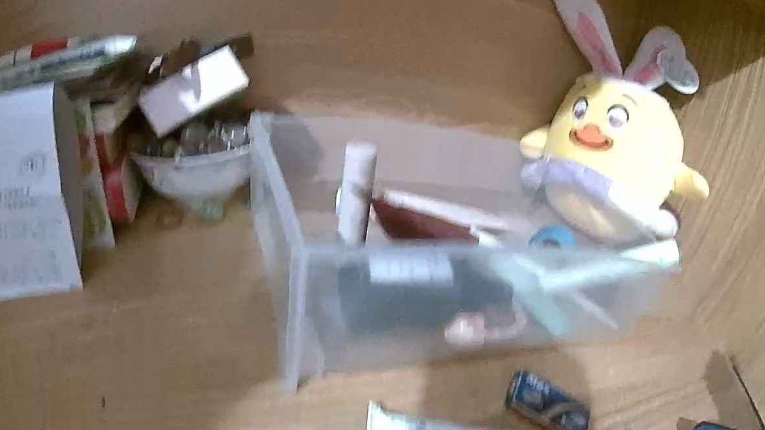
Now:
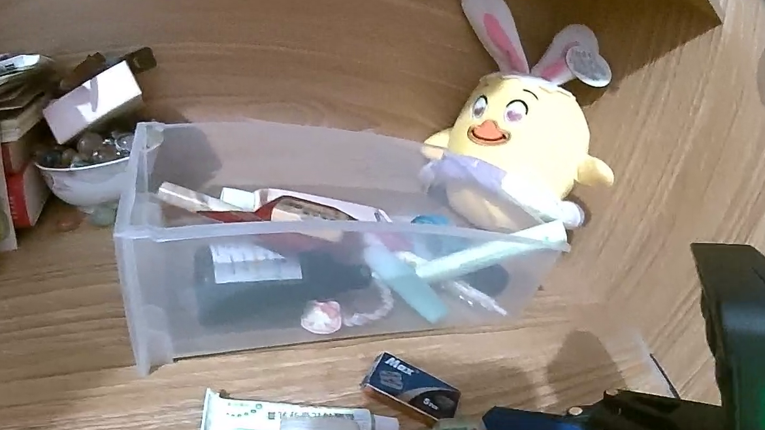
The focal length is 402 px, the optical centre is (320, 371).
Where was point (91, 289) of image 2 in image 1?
[212, 294]
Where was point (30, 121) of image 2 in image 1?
[125, 110]
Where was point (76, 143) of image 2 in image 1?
[179, 134]
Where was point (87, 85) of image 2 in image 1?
[186, 73]
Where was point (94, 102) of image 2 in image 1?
[197, 91]
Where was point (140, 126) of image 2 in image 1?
[255, 119]
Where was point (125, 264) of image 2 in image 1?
[297, 279]
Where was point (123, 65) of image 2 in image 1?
[224, 52]
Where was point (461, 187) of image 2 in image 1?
[566, 192]
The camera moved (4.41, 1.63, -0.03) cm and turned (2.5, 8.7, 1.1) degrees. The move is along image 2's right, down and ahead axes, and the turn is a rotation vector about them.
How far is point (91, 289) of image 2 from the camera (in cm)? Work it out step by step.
In image 1: (212, 294)
Lens distortion: too large to triangulate
Depth by eye ≈ 21.5 cm
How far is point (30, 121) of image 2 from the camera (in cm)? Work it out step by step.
In image 1: (125, 110)
Lens distortion: too large to triangulate
Depth by eye ≈ 18.5 cm
